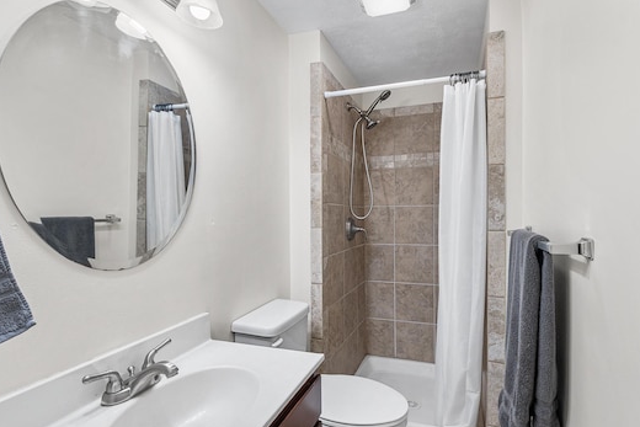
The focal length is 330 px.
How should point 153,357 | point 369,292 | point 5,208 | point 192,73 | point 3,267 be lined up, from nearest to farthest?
point 3,267, point 5,208, point 153,357, point 192,73, point 369,292

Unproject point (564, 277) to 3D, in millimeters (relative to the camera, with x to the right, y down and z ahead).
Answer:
(763, 200, 955)

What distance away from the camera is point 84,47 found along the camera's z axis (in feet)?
3.12

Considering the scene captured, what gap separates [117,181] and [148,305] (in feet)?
1.29

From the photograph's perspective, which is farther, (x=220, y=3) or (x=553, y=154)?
(x=220, y=3)

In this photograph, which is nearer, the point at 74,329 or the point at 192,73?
the point at 74,329

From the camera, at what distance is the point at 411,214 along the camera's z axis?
261cm

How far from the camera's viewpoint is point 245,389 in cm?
99

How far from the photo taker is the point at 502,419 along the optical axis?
103cm

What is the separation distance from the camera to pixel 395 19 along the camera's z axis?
70.9 inches

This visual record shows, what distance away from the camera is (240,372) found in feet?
3.37

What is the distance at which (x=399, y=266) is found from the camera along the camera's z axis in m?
2.66

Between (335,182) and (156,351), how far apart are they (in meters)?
1.38

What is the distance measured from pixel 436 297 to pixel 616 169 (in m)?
2.07

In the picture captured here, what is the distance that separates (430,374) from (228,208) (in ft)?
6.96

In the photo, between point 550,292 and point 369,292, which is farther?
point 369,292

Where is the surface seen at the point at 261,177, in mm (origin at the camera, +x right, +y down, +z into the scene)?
(-285, -174, 1678)

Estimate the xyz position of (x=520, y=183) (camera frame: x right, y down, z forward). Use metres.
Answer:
(0.96, -0.14, 1.51)

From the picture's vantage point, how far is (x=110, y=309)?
3.16 feet

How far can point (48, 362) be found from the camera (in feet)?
2.68

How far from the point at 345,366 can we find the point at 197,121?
1.75 meters

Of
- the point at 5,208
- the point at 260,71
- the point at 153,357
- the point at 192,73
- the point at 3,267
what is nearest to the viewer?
the point at 3,267

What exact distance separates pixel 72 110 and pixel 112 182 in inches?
8.1
